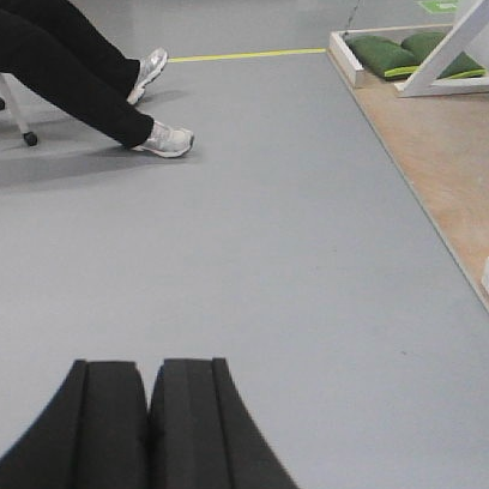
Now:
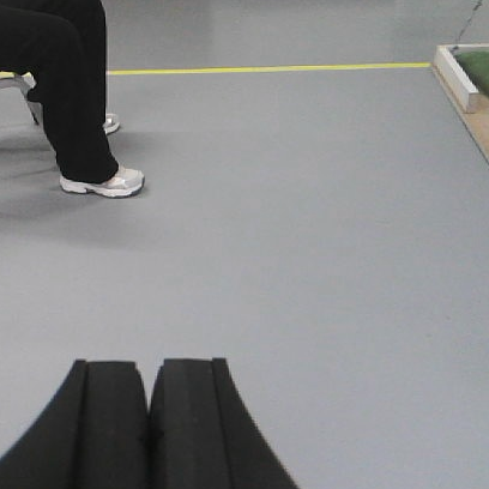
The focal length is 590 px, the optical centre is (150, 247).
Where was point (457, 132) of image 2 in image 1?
[347, 105]
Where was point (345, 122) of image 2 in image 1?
[252, 101]
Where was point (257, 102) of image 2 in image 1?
[173, 88]
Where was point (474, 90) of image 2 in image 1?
[359, 67]
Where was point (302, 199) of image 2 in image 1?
[215, 167]
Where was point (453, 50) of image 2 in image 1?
[344, 36]
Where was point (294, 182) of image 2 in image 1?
[208, 154]
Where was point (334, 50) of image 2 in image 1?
[242, 41]
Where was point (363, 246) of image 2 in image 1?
[267, 201]
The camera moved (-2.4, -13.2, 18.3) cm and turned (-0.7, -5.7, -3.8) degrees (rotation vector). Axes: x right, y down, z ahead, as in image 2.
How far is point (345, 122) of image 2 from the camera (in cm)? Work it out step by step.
Match in image 1: (252, 101)
Lens distortion: small
With the camera's turn undone = (252, 101) rotated by (0.7, 5.7, 3.8) degrees = (324, 99)
Shift in y = 99 - 122 = -23 px
Pixels from centre = 99 - 247 = -148 px
Depth = (focal length * move down - pixels from centre * move ahead) / shift = (590 * (-13.2) - (-148) * 18.3) / (-23) = (-7788 - (-2708.4)) / (-23) = -5079.6 / (-23) = 220.9 cm
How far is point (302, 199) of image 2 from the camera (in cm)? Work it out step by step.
Match in image 1: (215, 167)
Lens distortion: small
With the camera's turn undone = (215, 167) rotated by (0.7, 5.7, 3.8) degrees = (281, 165)
Shift in y = 165 - 199 = -34 px
Pixels from centre = 165 - 247 = -82 px
Depth = (focal length * move down - pixels from centre * move ahead) / shift = (590 * (-13.2) - (-82) * 18.3) / (-34) = (-7788 - (-1500.6)) / (-34) = -6287.4 / (-34) = 184.9 cm
